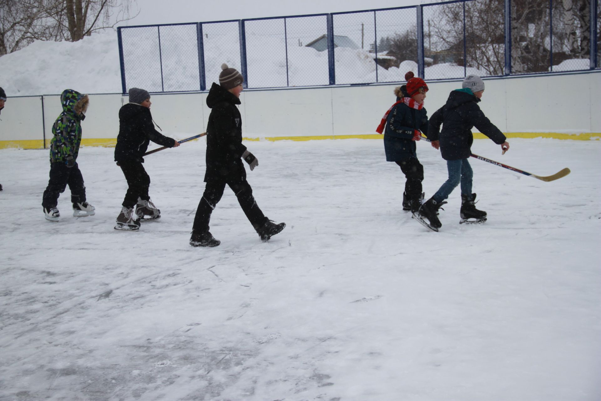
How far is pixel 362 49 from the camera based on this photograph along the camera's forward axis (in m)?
13.1

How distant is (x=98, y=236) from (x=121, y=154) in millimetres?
784

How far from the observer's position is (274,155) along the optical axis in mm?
10648

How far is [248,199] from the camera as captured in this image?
4.56 meters

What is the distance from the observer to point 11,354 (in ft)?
9.00

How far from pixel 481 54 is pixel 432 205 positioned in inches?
332

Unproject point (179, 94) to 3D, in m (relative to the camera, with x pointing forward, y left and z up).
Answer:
(13.16, 2.81, 2.47)

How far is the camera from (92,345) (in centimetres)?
282

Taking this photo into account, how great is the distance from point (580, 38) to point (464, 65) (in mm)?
2427

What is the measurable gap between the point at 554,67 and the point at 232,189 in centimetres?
936

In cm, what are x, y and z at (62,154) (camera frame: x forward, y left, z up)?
(562, 237, 45)

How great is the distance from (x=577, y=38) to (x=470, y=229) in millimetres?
9062

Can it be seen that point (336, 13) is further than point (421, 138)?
Yes

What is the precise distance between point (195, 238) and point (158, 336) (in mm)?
1761

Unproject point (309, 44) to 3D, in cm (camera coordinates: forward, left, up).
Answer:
(1357, -22, 374)

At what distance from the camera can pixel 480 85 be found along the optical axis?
477cm

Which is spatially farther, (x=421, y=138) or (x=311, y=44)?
(x=311, y=44)

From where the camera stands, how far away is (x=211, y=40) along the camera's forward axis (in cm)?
1423

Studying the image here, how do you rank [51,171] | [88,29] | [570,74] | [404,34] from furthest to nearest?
[88,29], [404,34], [570,74], [51,171]

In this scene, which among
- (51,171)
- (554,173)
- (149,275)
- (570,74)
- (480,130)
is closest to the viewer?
(149,275)

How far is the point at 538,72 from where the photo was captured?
11.4 m

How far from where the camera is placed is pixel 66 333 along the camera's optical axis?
9.78ft

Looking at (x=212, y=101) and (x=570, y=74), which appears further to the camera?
(x=570, y=74)
